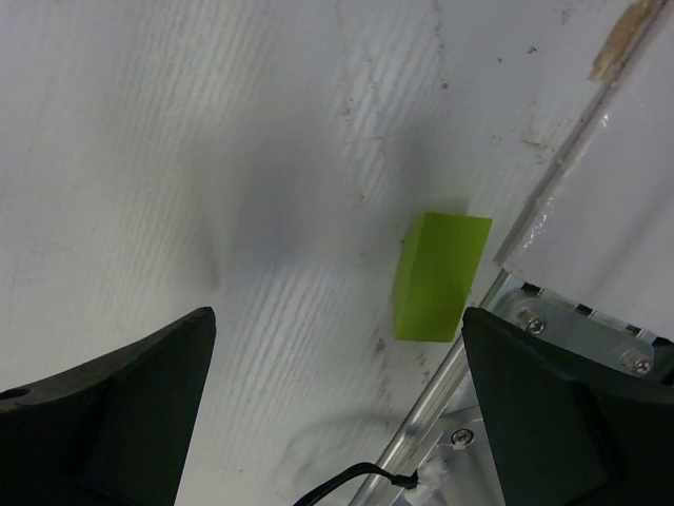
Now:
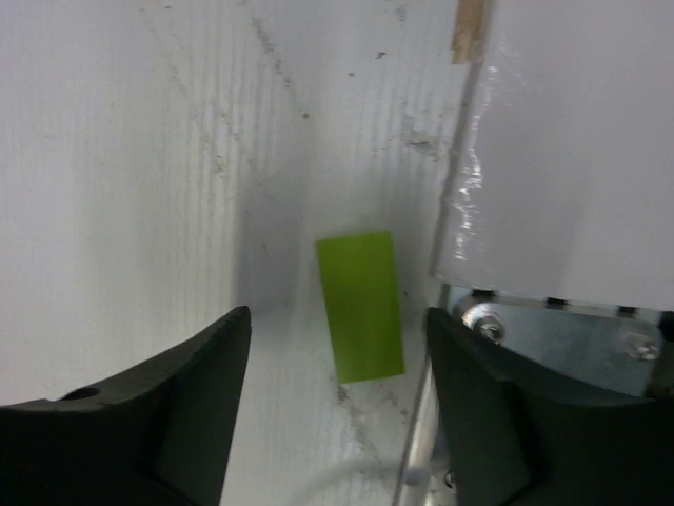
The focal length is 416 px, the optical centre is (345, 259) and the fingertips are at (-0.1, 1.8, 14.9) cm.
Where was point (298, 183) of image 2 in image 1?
[413, 147]
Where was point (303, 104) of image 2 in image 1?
[447, 74]
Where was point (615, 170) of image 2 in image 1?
out of view
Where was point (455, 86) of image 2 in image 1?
[581, 101]
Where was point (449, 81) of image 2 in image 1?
[578, 94]
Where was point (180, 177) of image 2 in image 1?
[306, 108]
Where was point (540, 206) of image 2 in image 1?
[609, 227]
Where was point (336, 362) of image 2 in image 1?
[394, 319]
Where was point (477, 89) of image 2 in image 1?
[604, 110]
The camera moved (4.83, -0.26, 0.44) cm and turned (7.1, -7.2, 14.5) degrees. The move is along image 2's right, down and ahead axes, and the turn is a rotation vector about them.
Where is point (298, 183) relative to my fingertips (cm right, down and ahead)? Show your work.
Match in image 1: (413, 147)
Lens distortion: small
With the camera's turn undone = (413, 147) rotated by (-7.1, 7.2, -14.5) degrees = (441, 178)
Parallax in x = 441 - 298 = 143 px
Pixels from centre = 441 - 345 = 96 px
Depth = (focal length * move right - pixels from centre * move ahead) / parallax = (416 * 4.83 - 96 * 0.44) / 143 = (2009.28 - 42.24) / 143 = 1967.04 / 143 = 13.8 cm
Right of the camera = (x - centre x) * depth / focal length = (298 - 345) * 13.8 / 416 = -1.6 cm
Down from the camera = (y - centre y) * depth / focal length = (183 - 259) * 13.8 / 416 = -2.5 cm
From the fingertips = (right, down, depth) - fingertips = (-1.6, -2.5, 13.8) - (-0.1, 1.8, 14.9) = (-1.5, -4.3, -1.1) cm
Between the fingers? no
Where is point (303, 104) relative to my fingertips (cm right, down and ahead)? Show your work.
Match in image 1: (447, 74)
Lens distortion: small
With the camera's turn undone = (447, 74) rotated by (-7.1, 7.2, -14.5) degrees = (454, 102)
Parallax in x = 454 - 303 = 151 px
Pixels from centre = 454 - 345 = 109 px
Depth = (focal length * move right - pixels from centre * move ahead) / parallax = (416 * 4.83 - 109 * 0.44) / 151 = (2009.28 - 47.96) / 151 = 1961.32 / 151 = 13.0 cm
Right of the camera = (x - centre x) * depth / focal length = (303 - 345) * 13.0 / 416 = -1.3 cm
Down from the camera = (y - centre y) * depth / focal length = (104 - 259) * 13.0 / 416 = -4.8 cm
From the fingertips = (right, down, depth) - fingertips = (-1.3, -4.8, 13.0) - (-0.1, 1.8, 14.9) = (-1.2, -6.6, -1.9) cm
Between the fingers? no
